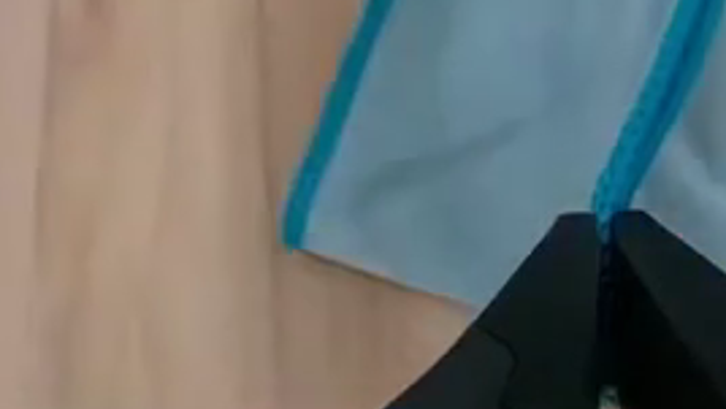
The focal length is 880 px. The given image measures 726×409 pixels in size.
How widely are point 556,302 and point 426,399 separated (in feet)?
0.064

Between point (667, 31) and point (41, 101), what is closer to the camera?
point (667, 31)

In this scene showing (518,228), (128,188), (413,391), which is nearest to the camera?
(413,391)

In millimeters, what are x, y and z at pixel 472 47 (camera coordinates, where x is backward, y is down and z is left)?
(-199, -36, -25)

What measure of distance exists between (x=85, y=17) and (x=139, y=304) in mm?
75

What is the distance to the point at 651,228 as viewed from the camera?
9.7cm

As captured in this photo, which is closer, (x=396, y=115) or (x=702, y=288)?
(x=702, y=288)

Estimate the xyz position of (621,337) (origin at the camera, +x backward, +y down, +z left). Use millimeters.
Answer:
(-90, 14, -27)

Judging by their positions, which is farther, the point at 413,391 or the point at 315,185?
the point at 315,185

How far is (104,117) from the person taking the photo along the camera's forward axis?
0.713ft

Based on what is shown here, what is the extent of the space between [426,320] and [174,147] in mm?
72

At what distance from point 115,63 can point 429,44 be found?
0.251ft

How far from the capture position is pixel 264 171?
20.4 centimetres

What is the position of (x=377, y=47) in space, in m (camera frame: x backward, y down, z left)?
(-0.206, -0.037, -0.004)

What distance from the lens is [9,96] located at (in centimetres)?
22.5

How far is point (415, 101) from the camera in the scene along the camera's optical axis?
0.653 ft

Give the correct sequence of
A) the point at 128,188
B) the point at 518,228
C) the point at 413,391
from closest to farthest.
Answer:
the point at 413,391 < the point at 518,228 < the point at 128,188

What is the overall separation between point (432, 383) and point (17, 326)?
16.0cm

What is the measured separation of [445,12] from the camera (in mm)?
203

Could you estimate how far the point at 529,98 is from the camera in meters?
0.192

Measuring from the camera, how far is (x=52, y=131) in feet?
0.721

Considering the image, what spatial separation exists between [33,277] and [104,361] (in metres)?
0.026

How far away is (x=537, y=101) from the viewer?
0.626ft
